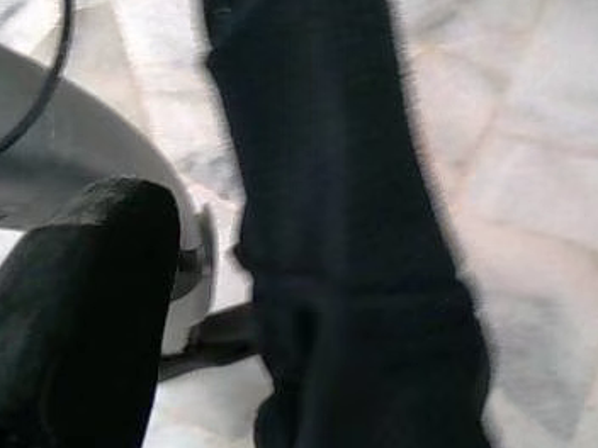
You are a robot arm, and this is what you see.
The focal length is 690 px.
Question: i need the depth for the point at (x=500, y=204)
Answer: Roughly 93.7 centimeters from the viewpoint.

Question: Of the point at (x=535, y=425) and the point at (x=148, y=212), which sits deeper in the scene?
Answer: Probably the point at (x=535, y=425).

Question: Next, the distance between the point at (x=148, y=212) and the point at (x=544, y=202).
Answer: ~91.1 centimeters

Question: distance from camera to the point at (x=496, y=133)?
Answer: The depth is 98.2 centimeters.

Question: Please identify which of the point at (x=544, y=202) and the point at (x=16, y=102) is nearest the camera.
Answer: That would be the point at (x=16, y=102).

